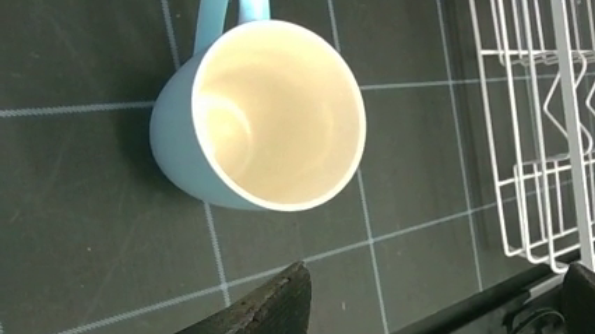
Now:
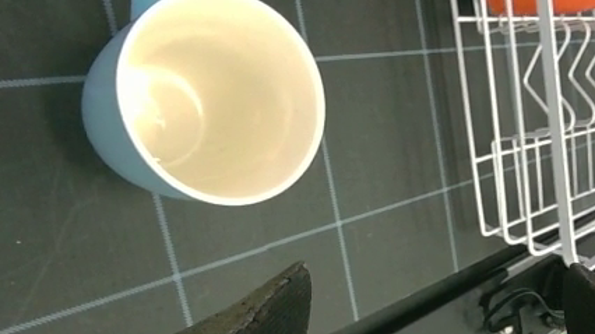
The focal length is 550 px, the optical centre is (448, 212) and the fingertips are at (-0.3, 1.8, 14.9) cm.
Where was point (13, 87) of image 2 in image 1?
[90, 111]
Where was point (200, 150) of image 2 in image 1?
[254, 162]
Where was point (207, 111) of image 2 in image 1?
[261, 128]
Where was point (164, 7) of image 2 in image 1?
[229, 38]
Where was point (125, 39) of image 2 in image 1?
[198, 66]
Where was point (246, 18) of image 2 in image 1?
[299, 47]
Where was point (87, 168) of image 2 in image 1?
[149, 184]
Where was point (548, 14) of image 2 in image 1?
[566, 47]
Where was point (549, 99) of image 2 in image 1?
[568, 126]
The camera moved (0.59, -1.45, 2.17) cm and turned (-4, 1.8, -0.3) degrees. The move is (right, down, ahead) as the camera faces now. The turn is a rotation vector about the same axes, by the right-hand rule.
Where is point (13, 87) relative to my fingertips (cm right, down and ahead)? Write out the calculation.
In image 1: (90, 111)
Lens distortion: small
With the camera's turn undone = (90, 111) rotated by (4, -1.8, 0.3) degrees = (60, 66)
Shift in x = 60 - 13 = 47 px
Pixels from centre = 60 - 448 = -388 px
Depth = (focal length · move right - pixels from centre · move ahead) / shift = (550 · 0.59 - (-388) · 2.17) / 47 = (324.5 - (-841.96)) / 47 = 1166.46 / 47 = 24.8 cm
Right of the camera ≈ -19.9 cm
Down from the camera ≈ -5.8 cm
From the fingertips = (right, down, depth) - fingertips = (-19.9, -5.8, 24.8) - (-0.3, 1.8, 14.9) = (-19.6, -7.6, 9.9) cm
Would closing now pinch that exact spot? no
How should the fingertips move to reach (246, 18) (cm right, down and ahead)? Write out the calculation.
In image 1: (299, 47)
Lens distortion: small
With the camera's turn undone = (299, 47) rotated by (4, -1.8, 0.3) degrees = (277, 2)
Shift in x = 277 - 246 = 31 px
Pixels from centre = 277 - 448 = -171 px
Depth = (focal length · move right - pixels from centre · move ahead) / shift = (550 · 0.59 - (-171) · 2.17) / 31 = (324.5 - (-371.07)) / 31 = 695.57 / 31 = 22.4 cm
Right of the camera = (x - centre x) · depth / focal length = (246 - 448) · 22.4 / 550 = -8.2 cm
Down from the camera = (y - centre y) · depth / focal length = (18 - 212) · 22.4 / 550 = -7.9 cm
From the fingertips = (right, down, depth) - fingertips = (-8.2, -7.9, 22.4) - (-0.3, 1.8, 14.9) = (-7.9, -9.7, 7.5) cm
Would closing now pinch that exact spot? no
